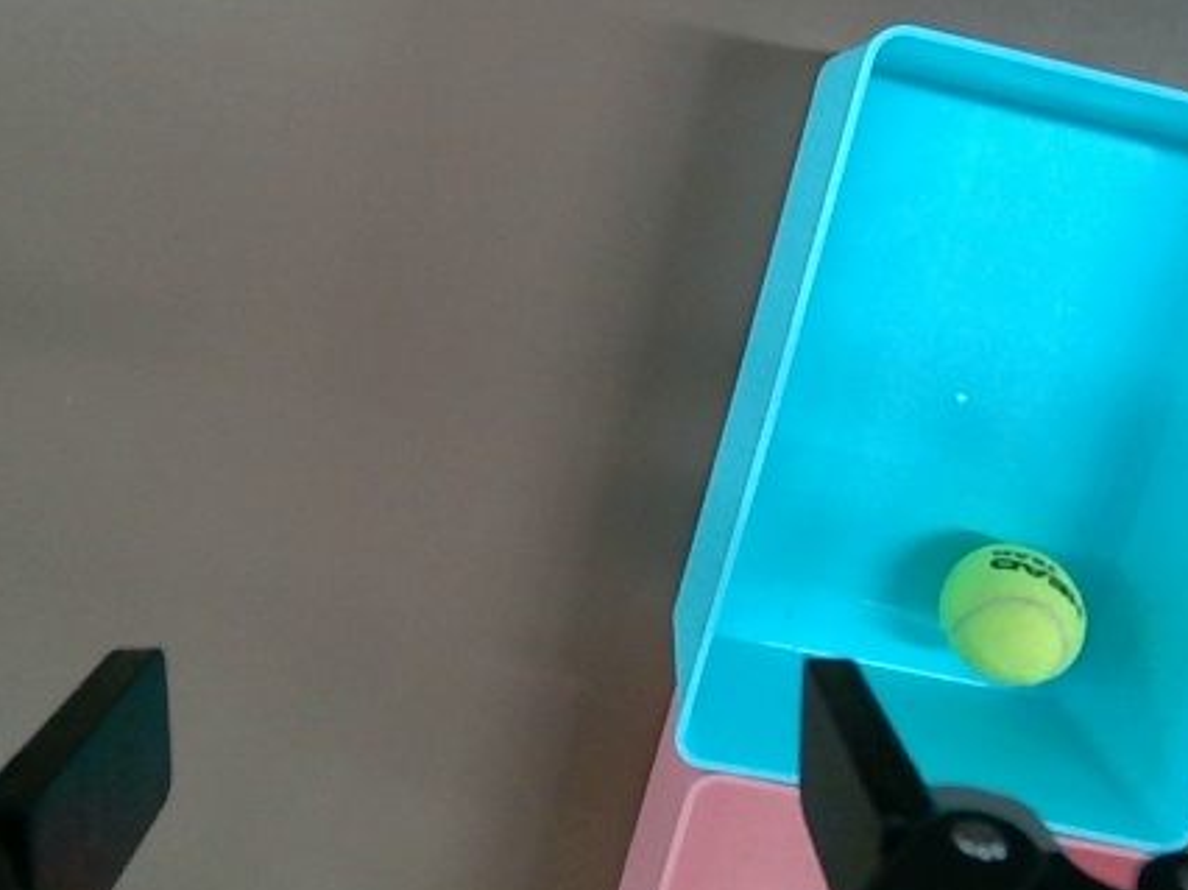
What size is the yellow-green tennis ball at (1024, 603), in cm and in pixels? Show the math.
True size ≈ 6.4 cm
Endpoints: (967, 661), (1062, 566)
Size in the image = √((1062 − 967)² + (661 − 566)²) = 134 px
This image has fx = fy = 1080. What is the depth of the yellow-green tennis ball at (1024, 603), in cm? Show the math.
Depth = focal length × true size / size in the image = 1080 × 6.4 / 134 = 51.6 cm
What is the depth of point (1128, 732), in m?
0.520
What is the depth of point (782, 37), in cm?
50.0
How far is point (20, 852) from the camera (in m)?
0.112
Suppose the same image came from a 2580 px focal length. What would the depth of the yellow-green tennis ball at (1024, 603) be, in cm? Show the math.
Depth = focal length × true size / size in the image = 2580 × 6.4 / 134 = 123.2 cm
